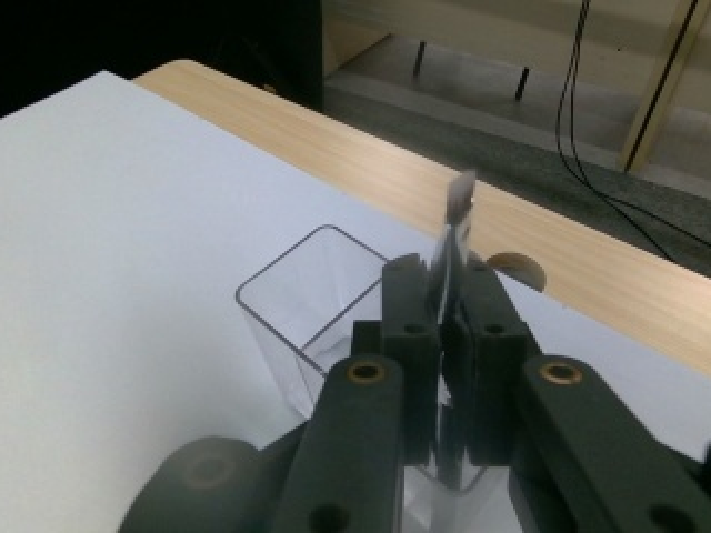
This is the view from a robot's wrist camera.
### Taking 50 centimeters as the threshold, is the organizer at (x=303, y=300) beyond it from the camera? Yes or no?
No.

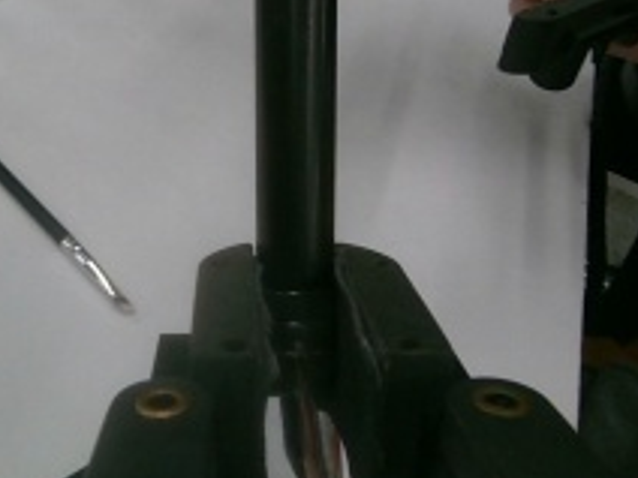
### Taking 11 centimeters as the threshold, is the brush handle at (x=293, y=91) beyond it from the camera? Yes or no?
No.

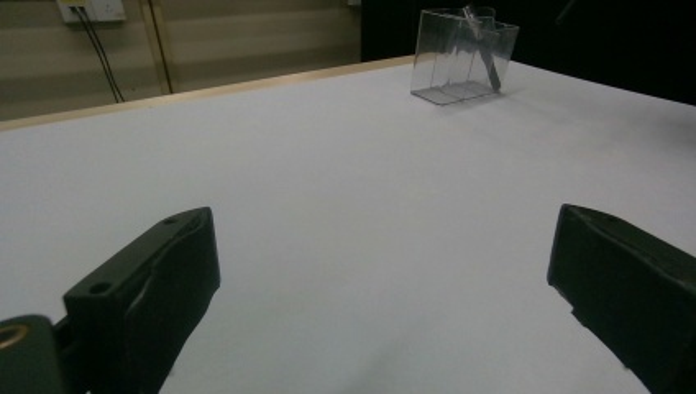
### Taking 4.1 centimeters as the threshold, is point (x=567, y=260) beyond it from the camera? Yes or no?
Yes.

